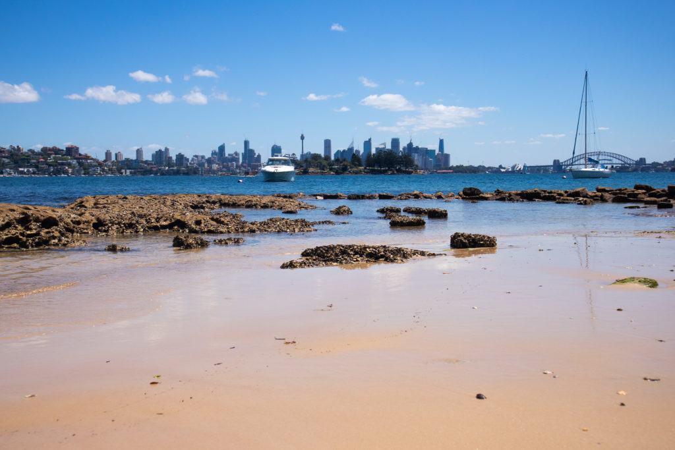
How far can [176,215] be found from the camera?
17.4 meters

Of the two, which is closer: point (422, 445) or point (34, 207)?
point (422, 445)

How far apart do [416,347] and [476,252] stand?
6.99 meters

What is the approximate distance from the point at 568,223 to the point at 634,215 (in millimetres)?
5607

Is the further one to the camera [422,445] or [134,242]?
[134,242]

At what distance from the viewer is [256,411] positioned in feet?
10.7

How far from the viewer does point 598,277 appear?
7.68m

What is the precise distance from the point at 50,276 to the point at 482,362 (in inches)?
319

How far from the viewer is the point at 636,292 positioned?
21.0 feet

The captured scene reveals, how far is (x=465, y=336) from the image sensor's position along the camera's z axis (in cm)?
473

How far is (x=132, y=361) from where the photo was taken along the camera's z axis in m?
4.20

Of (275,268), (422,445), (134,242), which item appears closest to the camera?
(422,445)

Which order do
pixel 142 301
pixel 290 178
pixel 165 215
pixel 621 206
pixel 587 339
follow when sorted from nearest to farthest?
1. pixel 587 339
2. pixel 142 301
3. pixel 165 215
4. pixel 621 206
5. pixel 290 178

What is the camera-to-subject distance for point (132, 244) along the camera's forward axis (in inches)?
525

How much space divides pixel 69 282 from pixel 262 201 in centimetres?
2138

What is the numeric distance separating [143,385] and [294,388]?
4.08 feet

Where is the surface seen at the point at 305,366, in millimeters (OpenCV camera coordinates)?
(-282, 1252, 4023)

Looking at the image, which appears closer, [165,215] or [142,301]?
[142,301]

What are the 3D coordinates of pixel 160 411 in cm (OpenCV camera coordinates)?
(-127, 134, 328)

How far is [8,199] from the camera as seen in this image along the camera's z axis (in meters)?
34.9

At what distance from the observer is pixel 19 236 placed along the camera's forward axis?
12672 millimetres

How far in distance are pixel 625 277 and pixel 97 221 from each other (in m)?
15.9

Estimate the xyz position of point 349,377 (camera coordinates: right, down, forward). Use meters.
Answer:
(0.10, 1.27, 3.79)
